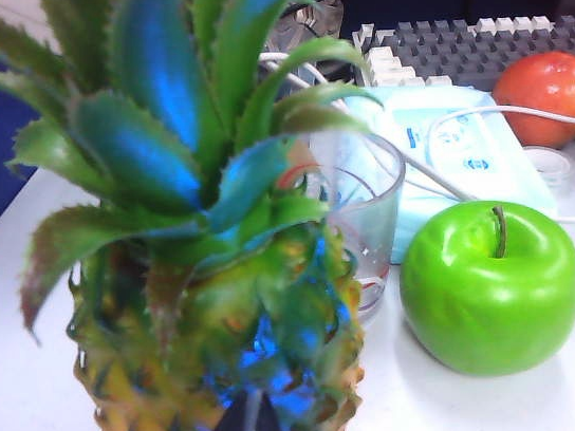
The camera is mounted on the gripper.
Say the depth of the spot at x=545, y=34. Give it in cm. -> 45.0
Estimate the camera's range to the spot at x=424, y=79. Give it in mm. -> 417
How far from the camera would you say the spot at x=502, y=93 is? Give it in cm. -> 35.6
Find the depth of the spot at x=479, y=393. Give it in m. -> 0.222
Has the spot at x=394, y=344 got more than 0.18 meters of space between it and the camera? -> Yes
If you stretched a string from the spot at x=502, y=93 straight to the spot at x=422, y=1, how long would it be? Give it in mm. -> 206
